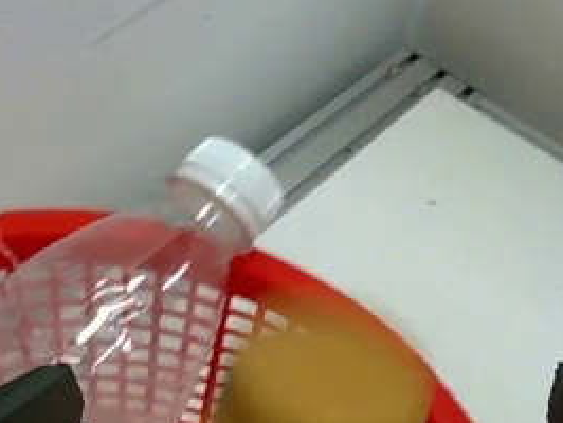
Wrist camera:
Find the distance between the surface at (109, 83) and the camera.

0.478 m.

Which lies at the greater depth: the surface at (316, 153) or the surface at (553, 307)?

The surface at (316, 153).

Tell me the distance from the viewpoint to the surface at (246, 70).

0.586 m.

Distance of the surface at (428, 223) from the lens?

0.590 m.

